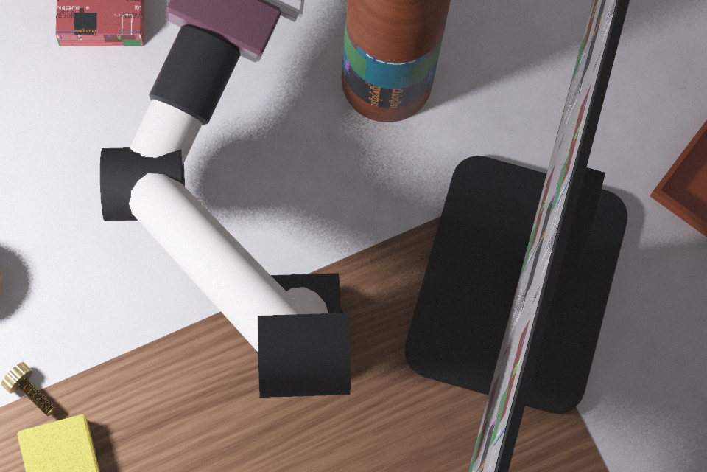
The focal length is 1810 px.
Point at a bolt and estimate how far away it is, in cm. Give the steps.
Pixel: (22, 383)
Endpoints: (10, 371), (51, 413)
Span in the image = √((51 − 10)² + (413 − 371)²) = 59 px
True span ≈ 5.3 cm
Distance from the camera = focal length × true span / span in the image = 1810 × 5.3 / 59 = 162.6 cm
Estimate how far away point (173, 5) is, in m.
1.572
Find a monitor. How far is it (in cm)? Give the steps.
Pixel: (494, 259)
Endpoints: (442, 209), (619, 253)
Span in the image = √((619 − 442)² + (253 − 209)²) = 182 px
True span ≈ 17.0 cm
Distance from the camera = focal length × true span / span in the image = 1810 × 17.0 / 182 = 169.1 cm
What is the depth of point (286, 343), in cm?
137.1
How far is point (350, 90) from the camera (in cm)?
170.0
